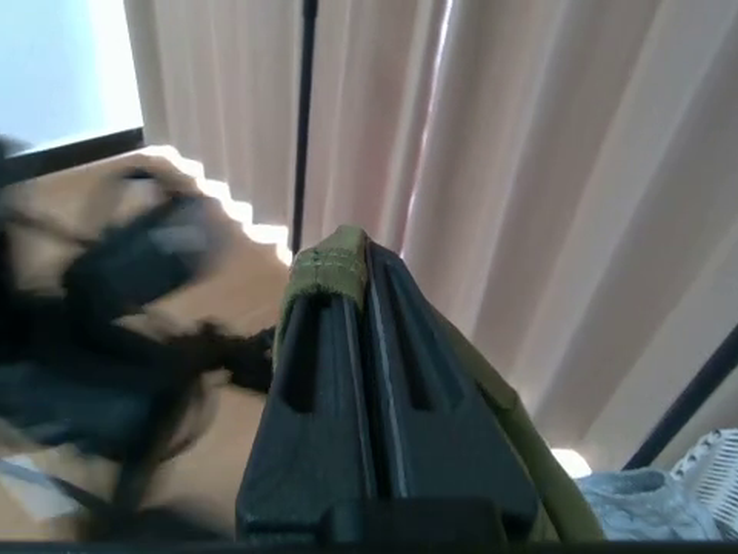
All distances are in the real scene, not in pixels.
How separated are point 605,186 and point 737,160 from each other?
0.151 m

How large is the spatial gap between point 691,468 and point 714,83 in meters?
0.481

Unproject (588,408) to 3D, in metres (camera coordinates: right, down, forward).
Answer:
(0.386, 0.234, 0.925)

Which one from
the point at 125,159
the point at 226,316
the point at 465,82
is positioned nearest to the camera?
the point at 465,82

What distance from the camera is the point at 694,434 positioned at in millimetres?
686

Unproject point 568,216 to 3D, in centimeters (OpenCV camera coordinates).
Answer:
(29.7, -9.1, 78.3)

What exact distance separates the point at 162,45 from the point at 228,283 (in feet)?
2.093

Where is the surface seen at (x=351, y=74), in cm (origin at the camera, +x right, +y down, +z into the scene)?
(-3.2, -35.1, 86.3)

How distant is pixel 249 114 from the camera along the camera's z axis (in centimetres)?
113.1

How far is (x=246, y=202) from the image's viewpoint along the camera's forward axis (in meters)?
1.345

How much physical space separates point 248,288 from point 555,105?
88.7 cm

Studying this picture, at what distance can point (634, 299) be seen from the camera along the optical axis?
77.8 cm

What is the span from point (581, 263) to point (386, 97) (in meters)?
0.427

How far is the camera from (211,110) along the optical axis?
1.220m

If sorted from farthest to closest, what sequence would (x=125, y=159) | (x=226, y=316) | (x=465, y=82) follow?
1. (x=125, y=159)
2. (x=226, y=316)
3. (x=465, y=82)

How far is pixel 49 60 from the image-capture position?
4.972 feet

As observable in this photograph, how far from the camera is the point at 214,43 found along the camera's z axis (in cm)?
107.9

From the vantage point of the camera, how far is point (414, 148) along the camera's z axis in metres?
0.881

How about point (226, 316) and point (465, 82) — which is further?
point (226, 316)

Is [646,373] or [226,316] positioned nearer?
[646,373]

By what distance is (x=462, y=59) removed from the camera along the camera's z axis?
75.0 centimetres

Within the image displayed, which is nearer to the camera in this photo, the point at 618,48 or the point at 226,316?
the point at 618,48

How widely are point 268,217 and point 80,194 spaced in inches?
31.53
